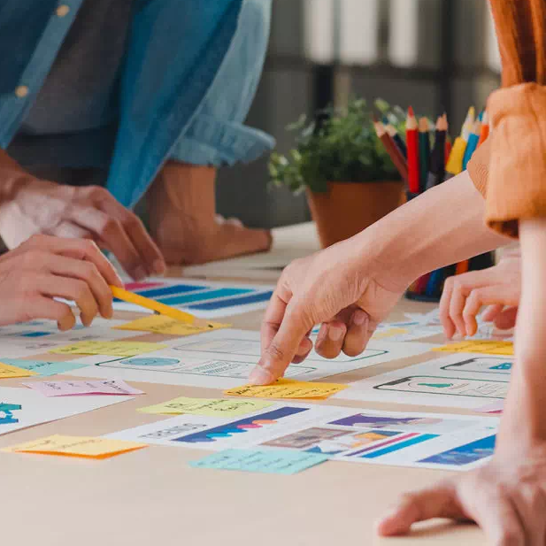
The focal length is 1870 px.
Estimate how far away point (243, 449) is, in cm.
126.5
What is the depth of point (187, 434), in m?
1.301
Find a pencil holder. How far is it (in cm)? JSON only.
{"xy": [439, 276], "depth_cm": 189.9}
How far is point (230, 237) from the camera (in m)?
2.352
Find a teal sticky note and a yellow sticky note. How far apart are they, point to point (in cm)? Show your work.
Teal sticky note: pixel (261, 461), depth ~ 124.1 cm
Yellow sticky note: pixel (75, 446), depth ~ 127.8 cm
Difference across the image ~ 12.6 cm
Depth difference = 127.8 - 124.1 = 3.7 cm
Straight-line distance = sqrt(difference across the image**2 + depth difference**2) = sqrt(12.6**2 + 3.7**2) = 13.1 cm
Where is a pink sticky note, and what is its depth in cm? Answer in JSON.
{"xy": [83, 388], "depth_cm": 143.3}
